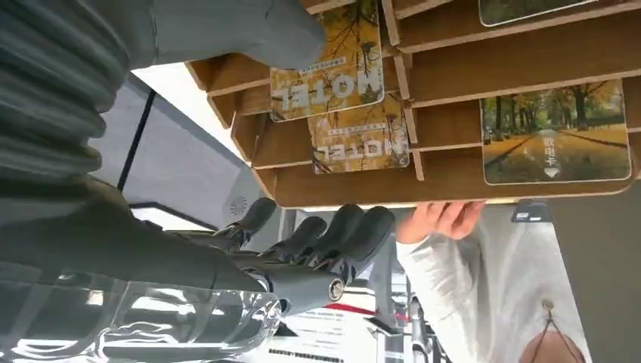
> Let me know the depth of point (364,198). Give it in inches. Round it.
8
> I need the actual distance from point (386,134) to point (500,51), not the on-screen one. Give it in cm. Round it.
6
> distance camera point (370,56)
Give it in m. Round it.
0.14
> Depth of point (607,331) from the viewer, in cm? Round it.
27
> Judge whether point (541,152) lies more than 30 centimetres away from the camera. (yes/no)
no
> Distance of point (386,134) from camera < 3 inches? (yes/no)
no
